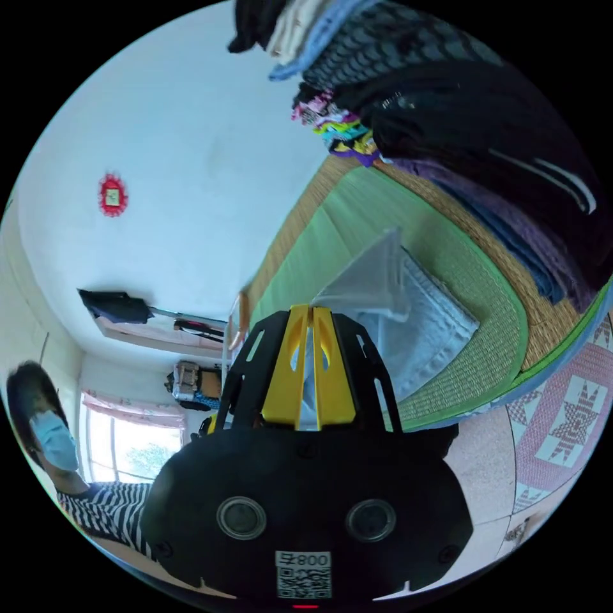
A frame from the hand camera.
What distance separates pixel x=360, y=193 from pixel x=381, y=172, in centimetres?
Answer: ~10.9cm
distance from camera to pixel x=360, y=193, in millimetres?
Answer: ~549mm
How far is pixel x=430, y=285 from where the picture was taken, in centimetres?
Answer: ~31.7cm
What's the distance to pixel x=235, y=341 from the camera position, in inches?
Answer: ~57.1in
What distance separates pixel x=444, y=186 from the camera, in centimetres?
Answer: ~27.5cm
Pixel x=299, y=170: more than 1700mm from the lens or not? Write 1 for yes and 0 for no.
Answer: 0
